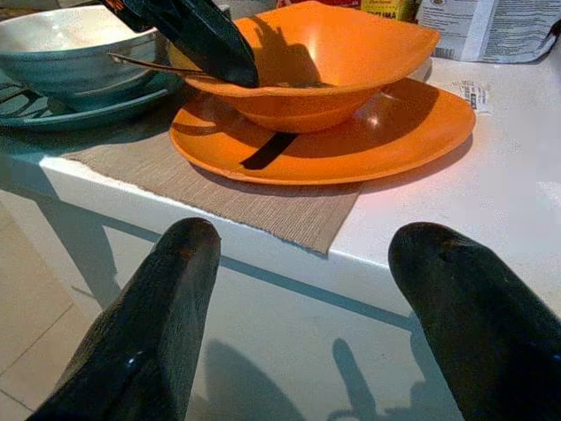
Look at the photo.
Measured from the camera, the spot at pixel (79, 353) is 5.9 cm away.
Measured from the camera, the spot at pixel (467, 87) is 33.7 cm away.
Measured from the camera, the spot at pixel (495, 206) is 20.4 cm away.
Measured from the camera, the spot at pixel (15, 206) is 37.7 cm away.
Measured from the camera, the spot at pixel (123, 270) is 35.0 cm away.
